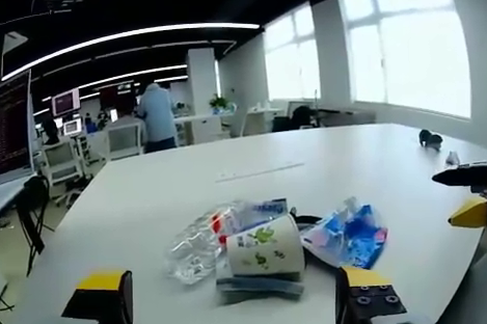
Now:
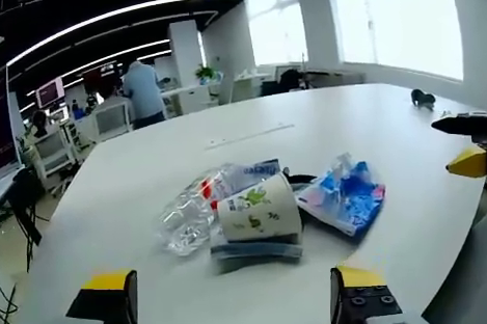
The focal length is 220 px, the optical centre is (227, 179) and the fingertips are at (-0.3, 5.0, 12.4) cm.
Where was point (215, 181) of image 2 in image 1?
[224, 216]
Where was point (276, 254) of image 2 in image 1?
[279, 291]
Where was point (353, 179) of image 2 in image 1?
[357, 222]
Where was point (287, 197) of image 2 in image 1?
[293, 238]
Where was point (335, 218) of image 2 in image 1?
[337, 259]
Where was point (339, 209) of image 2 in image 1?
[341, 250]
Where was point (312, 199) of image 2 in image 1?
[316, 240]
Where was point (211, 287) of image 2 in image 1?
[215, 316]
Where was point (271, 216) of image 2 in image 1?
[277, 254]
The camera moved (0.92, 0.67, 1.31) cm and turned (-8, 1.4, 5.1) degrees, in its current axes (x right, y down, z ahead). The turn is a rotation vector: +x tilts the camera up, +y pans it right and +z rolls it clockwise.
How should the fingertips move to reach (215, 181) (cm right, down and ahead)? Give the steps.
Match in image 1: (224, 216)
Lens distortion: small
Corrected for the turn = (224, 216) rotated by (8, -1.4, -5.1) degrees = (221, 185)
Shift in x = 221 - 215 = 6 px, too small to triangulate
Depth ≈ 30.6 cm
Right of the camera = (x - centre x) × depth / focal length = (215 - 227) × 30.6 / 220 = -1.7 cm
Down from the camera = (y - centre y) × depth / focal length = (181 - 179) × 30.6 / 220 = 0.3 cm
From the fingertips = (right, down, depth) - fingertips = (-1.7, 0.3, 30.6) - (-0.3, 5.0, 12.4) = (-1.4, -4.7, 18.2) cm
Would the fingertips close on that exact spot? no
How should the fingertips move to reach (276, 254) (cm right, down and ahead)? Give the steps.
Match in image 1: (279, 291)
Lens distortion: too large to triangulate
Depth ≈ 23.0 cm
Right of the camera ≈ 5.5 cm
Down from the camera ≈ 8.4 cm
From the fingertips = (right, down, depth) - fingertips = (5.5, 8.4, 23.0) - (-0.3, 5.0, 12.4) = (5.8, 3.4, 10.6) cm
Would the fingertips close on that exact spot? no
